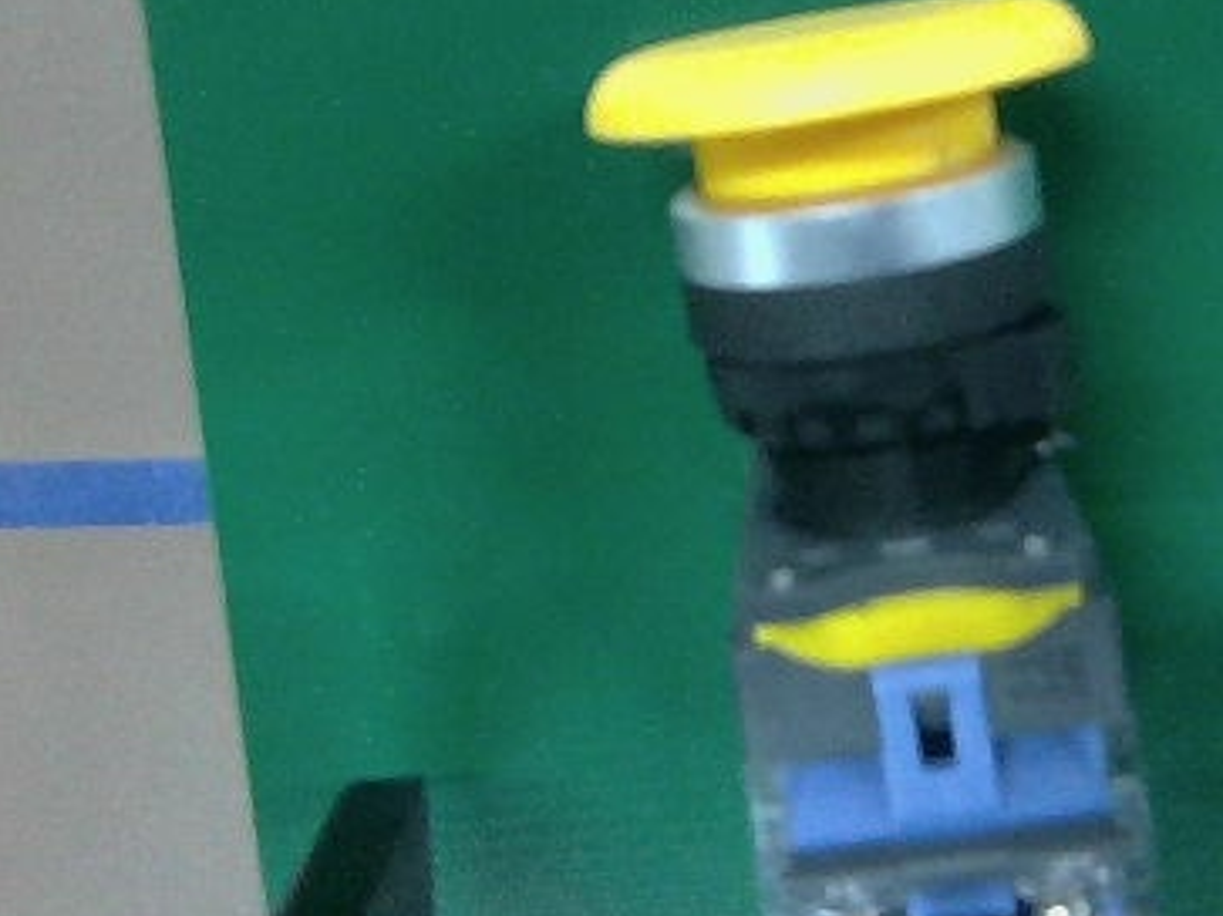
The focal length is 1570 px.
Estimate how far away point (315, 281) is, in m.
0.144
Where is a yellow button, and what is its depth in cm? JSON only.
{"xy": [867, 99], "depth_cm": 12.1}
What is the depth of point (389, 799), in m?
0.142
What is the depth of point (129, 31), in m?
0.213
